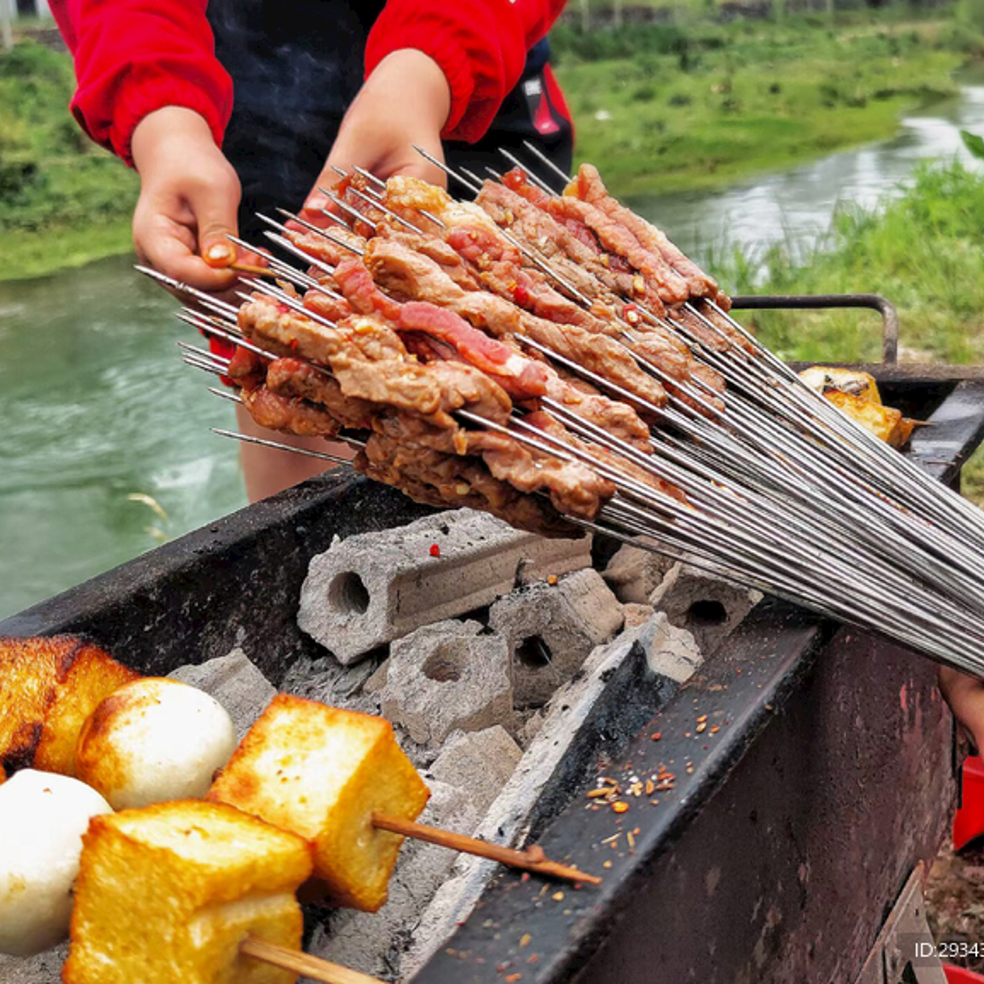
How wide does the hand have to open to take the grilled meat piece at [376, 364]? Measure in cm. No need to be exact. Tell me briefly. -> That'd be about 2 centimetres.
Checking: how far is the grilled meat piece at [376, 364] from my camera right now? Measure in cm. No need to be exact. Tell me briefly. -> About 37 centimetres from the camera.
